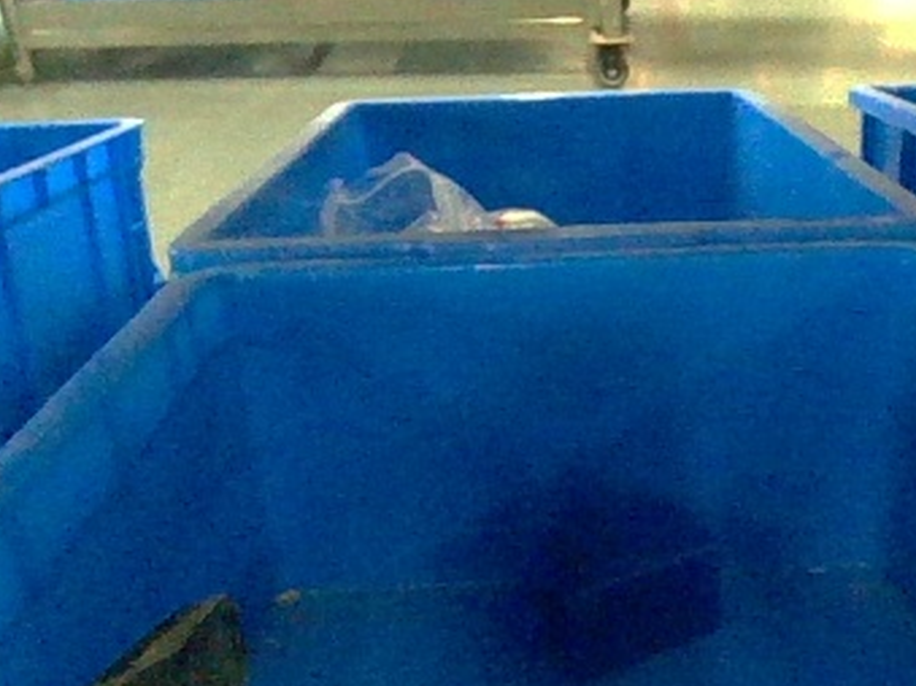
how far is the blue bin located at (28, 498) in front of gripper along the direction its pointing
Answer in a sentence. -> Projected onto the approach axis, the distance from the fingertips to the blue bin located at (28, 498) comes to 156 millimetres.
sideways offset the blue bin located at (28, 498) vs gripper
Answer in a sentence. -> I need to move sideways to line up with the blue bin located at (28, 498), and the move is 153 millimetres left.
